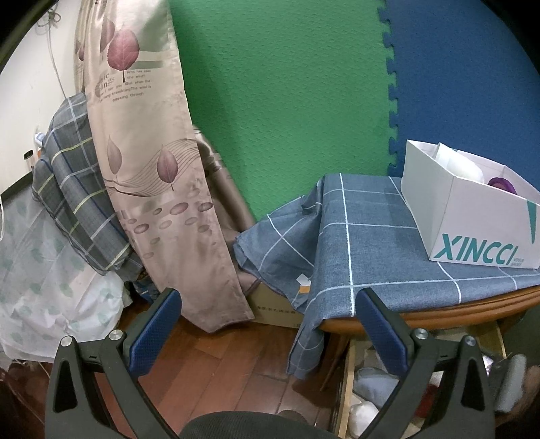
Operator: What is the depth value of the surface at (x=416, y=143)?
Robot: approximately 0.300 metres
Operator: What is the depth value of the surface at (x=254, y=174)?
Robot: approximately 0.621 metres
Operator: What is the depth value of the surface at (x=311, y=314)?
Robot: approximately 0.200 metres
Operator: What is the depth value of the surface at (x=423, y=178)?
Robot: approximately 0.234 metres
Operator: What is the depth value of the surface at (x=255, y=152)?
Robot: approximately 0.585 metres
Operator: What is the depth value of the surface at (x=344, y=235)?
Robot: approximately 0.268 metres
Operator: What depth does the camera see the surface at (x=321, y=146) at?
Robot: approximately 0.517 metres
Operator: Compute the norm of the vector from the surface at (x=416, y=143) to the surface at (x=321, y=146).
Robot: approximately 0.266 metres
